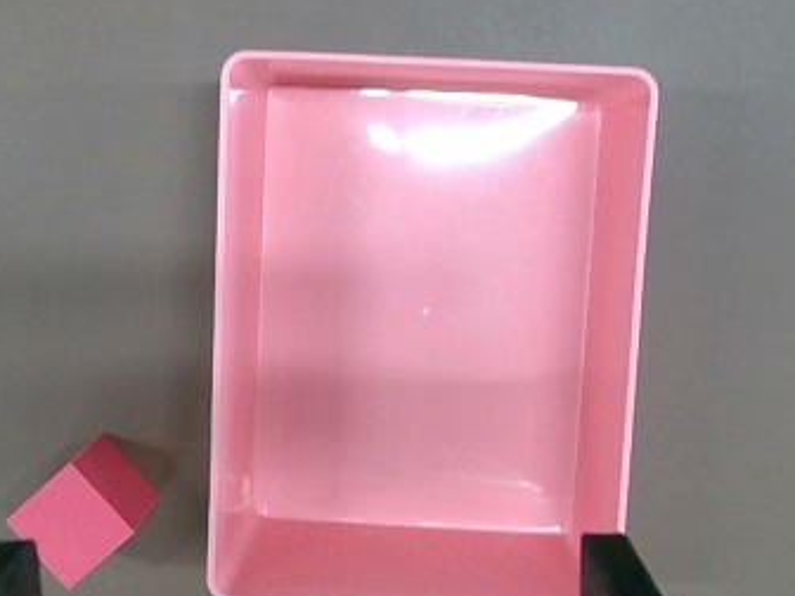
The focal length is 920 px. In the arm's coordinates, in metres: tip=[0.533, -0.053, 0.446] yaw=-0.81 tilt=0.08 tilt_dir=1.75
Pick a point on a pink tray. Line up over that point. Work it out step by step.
Pink tray: pixel (427, 299)
Going straight down, the gripper lands at: (393, 259)
Offset right in the image ≈ 0.023 m
Offset up in the image ≈ -0.027 m
Image right, in the arm's axes = (cos(yaw), sin(yaw)) = (cos(-0.81), sin(-0.81)) = (0.689, -0.724)
Image up, in the arm's axes = (-sin(yaw), cos(yaw)) = (0.724, 0.689)
Move = offset right · image right + offset up · image up = 0.023 · (0.689, -0.724) + (-0.027) · (0.724, 0.689) = (-0.004, -0.035) m
Goal = tip + move = (0.533, -0.053) + (-0.004, -0.035) = (0.529, -0.088) m
Length of the move = √((-0.004)² + (-0.035)²) = 0.035 m
Lined up already (within 0.02 m)? 0.035 ≥ 0.02, so no
